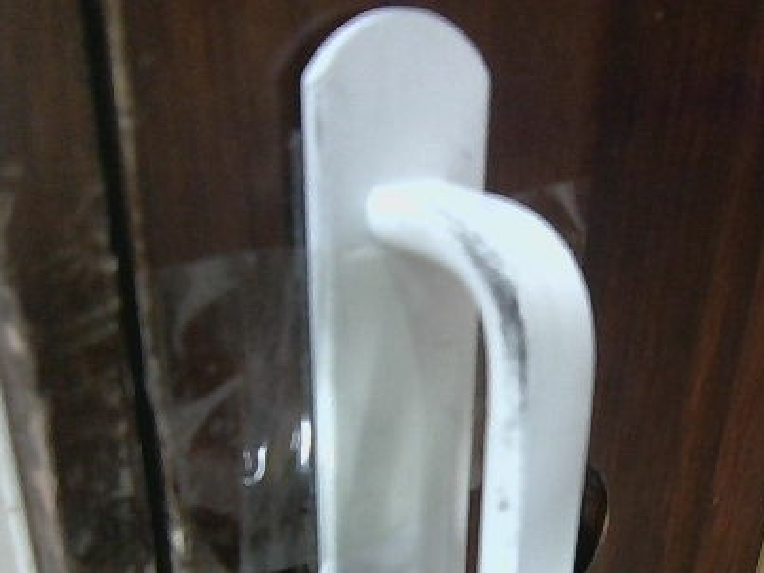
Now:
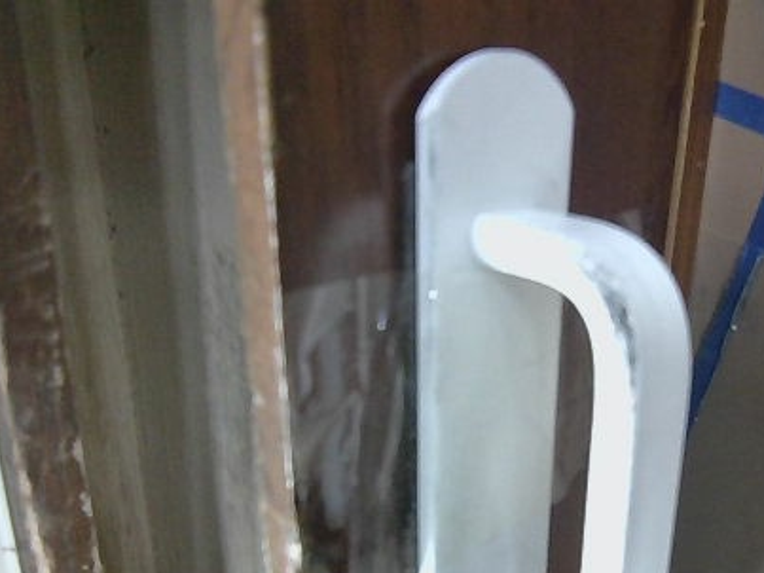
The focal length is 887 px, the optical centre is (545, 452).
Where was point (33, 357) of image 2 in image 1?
[91, 460]
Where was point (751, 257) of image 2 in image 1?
out of view
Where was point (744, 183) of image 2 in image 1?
out of view
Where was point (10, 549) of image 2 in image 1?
out of view
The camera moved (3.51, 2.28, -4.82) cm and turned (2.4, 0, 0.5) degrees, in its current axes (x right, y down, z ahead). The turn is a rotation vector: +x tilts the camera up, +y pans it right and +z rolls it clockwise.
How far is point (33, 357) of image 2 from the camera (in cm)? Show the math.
Same point in image 1: (91, 460)
Lens distortion: small
With the camera's turn undone = (91, 460) rotated by (-2.4, 0, -0.5) degrees = (91, 501)
Parallax in y = 501 - 357 = 144 px
Pixels from centre = 501 - 452 = 49 px
Depth = (focal length * move down - pixels from centre * move ahead) / parallax = (887 * 2.28 - 49 * (-4.82)) / 144 = (2022.36 - (-236.18)) / 144 = 2258.54 / 144 = 15.7 cm
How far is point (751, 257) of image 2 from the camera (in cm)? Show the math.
Same point in image 1: out of view, so can't triangulate
Depth: about 27.7 cm
